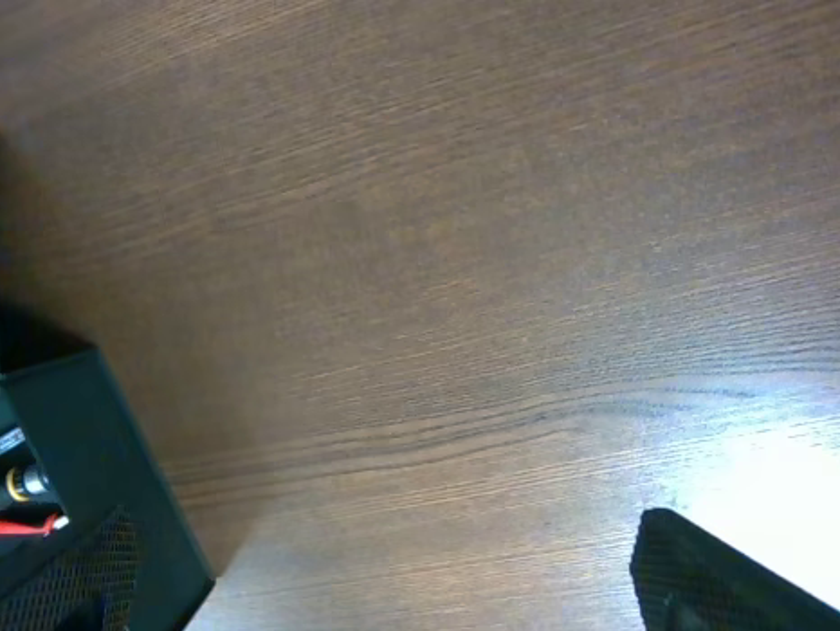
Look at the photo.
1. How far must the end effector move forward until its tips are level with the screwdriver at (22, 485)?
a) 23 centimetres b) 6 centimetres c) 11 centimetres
a) 23 centimetres
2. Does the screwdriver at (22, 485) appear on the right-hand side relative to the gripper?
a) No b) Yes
a) No
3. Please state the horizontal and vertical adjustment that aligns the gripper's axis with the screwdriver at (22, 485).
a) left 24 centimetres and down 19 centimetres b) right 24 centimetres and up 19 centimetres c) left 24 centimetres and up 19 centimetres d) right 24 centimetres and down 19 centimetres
a) left 24 centimetres and down 19 centimetres
